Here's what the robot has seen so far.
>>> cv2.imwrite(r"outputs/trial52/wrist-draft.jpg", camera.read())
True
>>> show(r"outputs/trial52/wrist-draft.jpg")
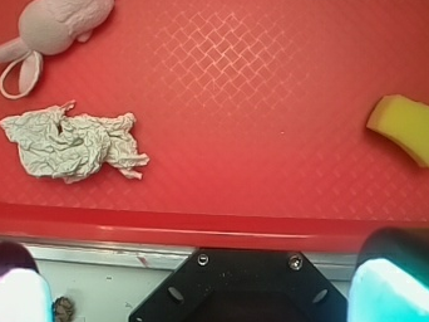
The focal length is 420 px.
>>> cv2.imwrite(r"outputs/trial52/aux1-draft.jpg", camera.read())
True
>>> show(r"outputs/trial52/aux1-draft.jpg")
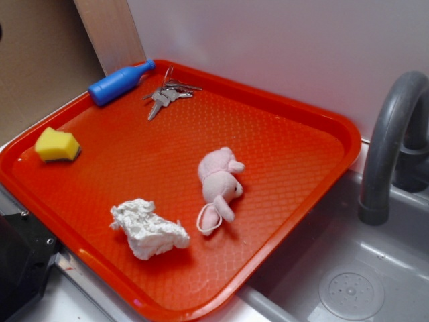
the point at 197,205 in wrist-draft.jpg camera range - 286 millimetres
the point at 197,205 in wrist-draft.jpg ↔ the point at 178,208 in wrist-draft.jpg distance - 13 millimetres
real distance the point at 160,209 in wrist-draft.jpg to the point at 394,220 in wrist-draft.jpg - 161 millimetres
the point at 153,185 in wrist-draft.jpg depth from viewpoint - 285 millimetres
